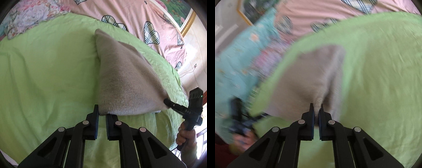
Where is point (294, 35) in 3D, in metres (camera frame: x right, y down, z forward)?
(-0.195, -0.404, 0.598)

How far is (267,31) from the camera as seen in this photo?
0.575 metres

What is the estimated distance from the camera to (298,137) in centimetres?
6.2

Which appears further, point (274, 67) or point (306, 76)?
point (274, 67)

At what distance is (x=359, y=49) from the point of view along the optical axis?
9.96 inches

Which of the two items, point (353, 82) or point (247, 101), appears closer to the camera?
point (353, 82)

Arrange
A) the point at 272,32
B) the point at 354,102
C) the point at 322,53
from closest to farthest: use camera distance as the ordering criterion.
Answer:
the point at 354,102 < the point at 322,53 < the point at 272,32

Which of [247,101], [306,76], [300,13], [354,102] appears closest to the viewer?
[354,102]

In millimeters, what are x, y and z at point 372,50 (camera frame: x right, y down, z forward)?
(175, -108, 216)

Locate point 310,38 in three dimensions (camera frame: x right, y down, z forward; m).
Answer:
(-0.054, -0.303, 0.505)

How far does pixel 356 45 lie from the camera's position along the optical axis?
10.53 inches

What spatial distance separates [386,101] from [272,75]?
658 millimetres

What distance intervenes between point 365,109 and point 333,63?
13.1cm

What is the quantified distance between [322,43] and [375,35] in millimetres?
256

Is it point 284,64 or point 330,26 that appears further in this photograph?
point 284,64

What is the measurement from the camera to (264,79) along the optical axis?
0.596 metres

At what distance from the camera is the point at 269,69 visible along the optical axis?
59.0 centimetres

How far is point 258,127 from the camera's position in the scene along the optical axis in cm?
28.3

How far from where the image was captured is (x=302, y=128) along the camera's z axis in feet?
0.239

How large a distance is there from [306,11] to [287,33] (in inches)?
11.46

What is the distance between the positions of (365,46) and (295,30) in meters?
0.541

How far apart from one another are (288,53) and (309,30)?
24.0 cm

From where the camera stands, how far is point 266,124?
0.887ft
